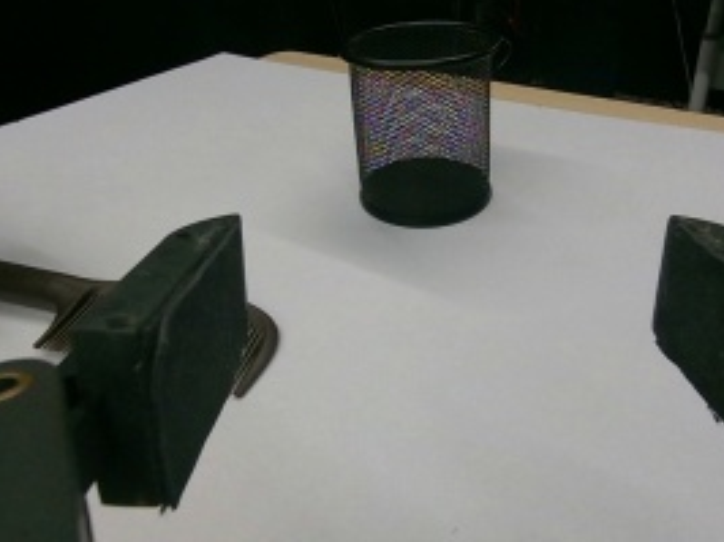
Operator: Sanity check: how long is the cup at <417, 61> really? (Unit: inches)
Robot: 4.8 in
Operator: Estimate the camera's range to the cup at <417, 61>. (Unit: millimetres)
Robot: 296 mm
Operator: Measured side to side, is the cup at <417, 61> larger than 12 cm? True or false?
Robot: false
